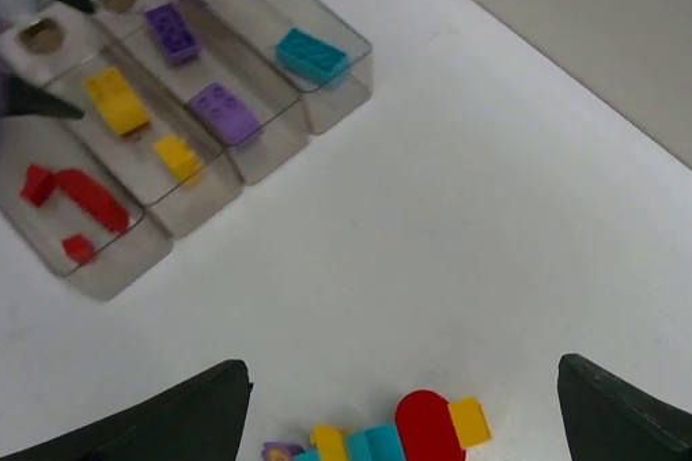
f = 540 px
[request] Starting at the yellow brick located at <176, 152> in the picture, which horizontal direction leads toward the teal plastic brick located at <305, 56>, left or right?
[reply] right
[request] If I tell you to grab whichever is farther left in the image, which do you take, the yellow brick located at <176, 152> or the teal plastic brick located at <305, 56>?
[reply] the yellow brick
